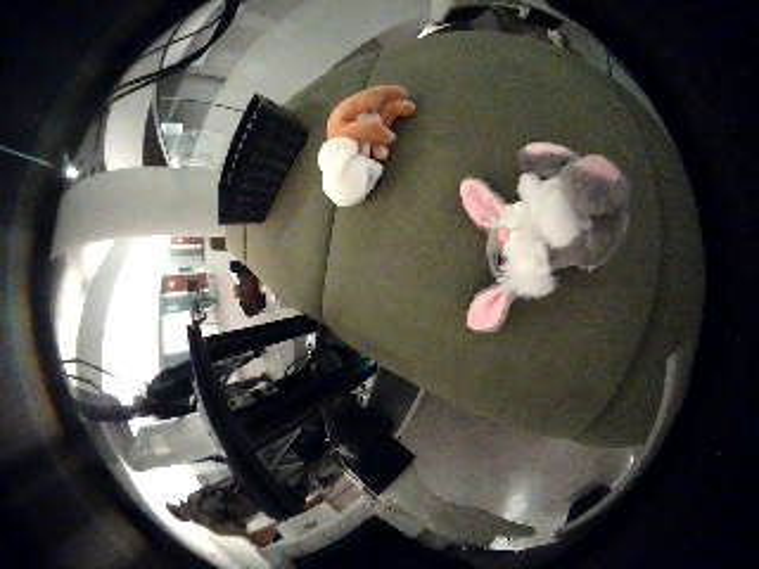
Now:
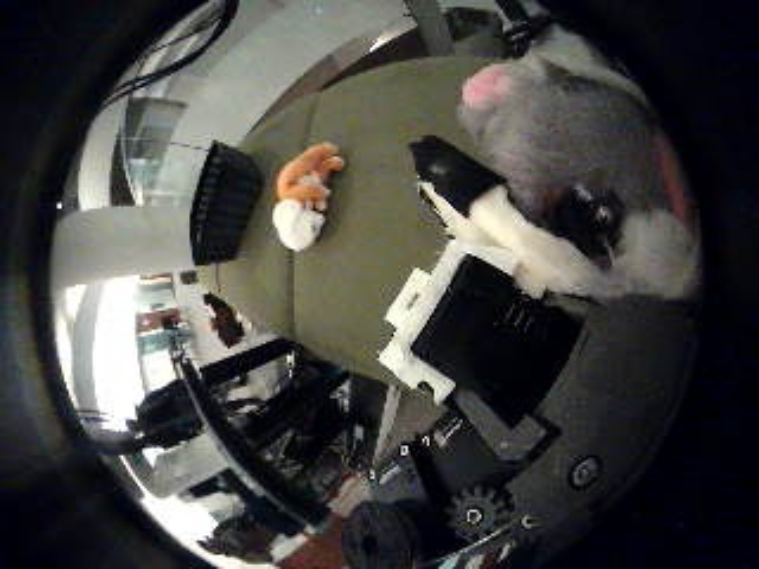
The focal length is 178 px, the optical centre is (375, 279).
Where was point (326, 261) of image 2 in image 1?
[376, 224]
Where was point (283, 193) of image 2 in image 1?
[335, 130]
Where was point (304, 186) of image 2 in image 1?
[364, 123]
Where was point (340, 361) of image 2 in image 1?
[372, 352]
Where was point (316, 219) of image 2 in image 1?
[374, 167]
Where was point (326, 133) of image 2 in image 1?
[391, 81]
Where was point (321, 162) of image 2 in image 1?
[386, 104]
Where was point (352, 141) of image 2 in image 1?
[421, 92]
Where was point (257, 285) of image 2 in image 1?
[286, 251]
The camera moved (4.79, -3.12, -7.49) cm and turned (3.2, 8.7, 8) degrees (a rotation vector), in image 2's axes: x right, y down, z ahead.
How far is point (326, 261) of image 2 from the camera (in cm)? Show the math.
In image 1: (376, 224)
Lens distortion: small
Without the rotation = (376, 224) rotated by (-3.2, -8.7, -8) degrees = (342, 236)
Shift in y = 236 - 261 = -25 px
Pixels from centre = 236 - 279 = -43 px
Depth = (focal length * move down - pixels from centre * move ahead) / shift = (178 * (-3.12) - (-43) * (-7.49)) / (-25) = (-555.36 - 322.07) / (-25) = -877.43 / (-25) = 35.1 cm
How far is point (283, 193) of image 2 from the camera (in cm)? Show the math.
In image 1: (335, 130)
Lens distortion: too large to triangulate
Estimated depth: about 27.4 cm
